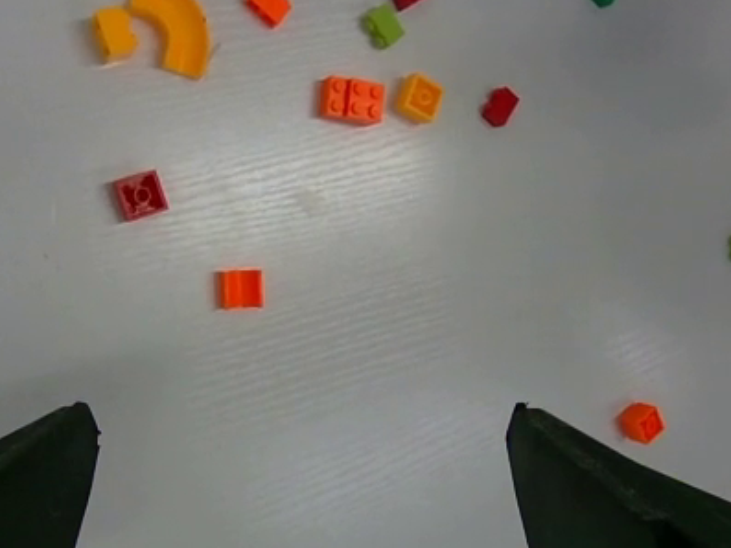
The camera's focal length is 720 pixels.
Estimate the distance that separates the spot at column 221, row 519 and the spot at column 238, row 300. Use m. 0.095 metres.
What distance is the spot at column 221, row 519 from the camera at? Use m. 0.300 metres.
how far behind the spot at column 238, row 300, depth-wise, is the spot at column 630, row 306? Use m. 0.106 metres.
